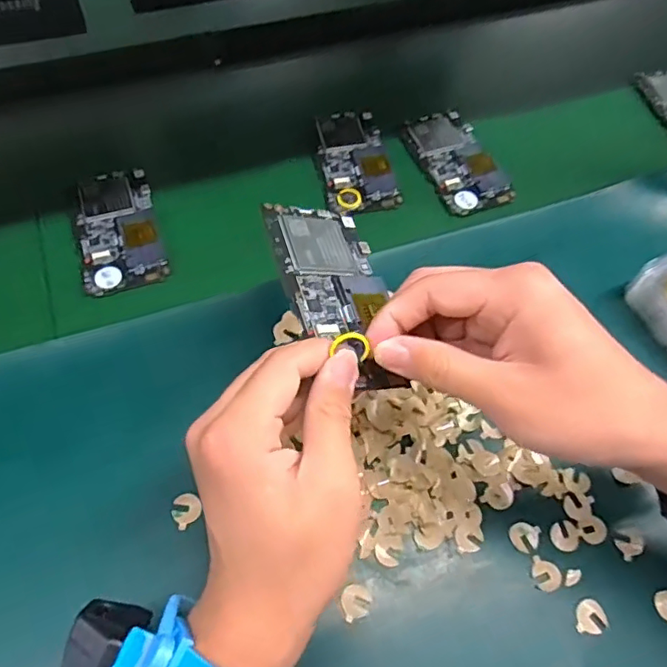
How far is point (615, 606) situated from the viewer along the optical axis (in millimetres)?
328

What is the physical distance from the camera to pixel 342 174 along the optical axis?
0.499 metres

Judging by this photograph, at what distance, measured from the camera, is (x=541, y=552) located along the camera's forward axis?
0.341 metres

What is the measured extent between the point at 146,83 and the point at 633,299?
576mm

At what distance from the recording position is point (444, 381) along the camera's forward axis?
10.42 inches

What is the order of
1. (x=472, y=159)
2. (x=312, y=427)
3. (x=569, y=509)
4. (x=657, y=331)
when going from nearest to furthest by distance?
(x=312, y=427)
(x=569, y=509)
(x=657, y=331)
(x=472, y=159)

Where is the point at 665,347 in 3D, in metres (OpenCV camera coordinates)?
(0.250, 0.011, 0.418)

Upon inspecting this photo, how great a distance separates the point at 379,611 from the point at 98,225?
0.359 m

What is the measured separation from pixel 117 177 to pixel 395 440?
1.085ft

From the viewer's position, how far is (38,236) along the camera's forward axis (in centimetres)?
45.1

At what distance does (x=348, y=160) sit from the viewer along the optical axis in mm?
507

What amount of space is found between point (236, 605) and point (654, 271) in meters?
0.366

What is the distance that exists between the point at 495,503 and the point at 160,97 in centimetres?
59.3

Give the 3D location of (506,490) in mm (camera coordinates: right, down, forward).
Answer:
(111, 101, 357)

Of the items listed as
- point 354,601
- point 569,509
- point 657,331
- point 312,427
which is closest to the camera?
point 312,427

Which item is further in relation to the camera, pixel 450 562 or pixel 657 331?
pixel 657 331

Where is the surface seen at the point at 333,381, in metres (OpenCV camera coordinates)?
(0.000, 0.023, 0.264)

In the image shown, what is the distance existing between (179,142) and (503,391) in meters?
0.590

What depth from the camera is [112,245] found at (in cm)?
44.7

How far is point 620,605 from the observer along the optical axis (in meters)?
0.329

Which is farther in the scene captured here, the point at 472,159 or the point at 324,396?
the point at 472,159

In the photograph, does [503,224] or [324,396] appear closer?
[324,396]

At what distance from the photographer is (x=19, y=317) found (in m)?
0.419
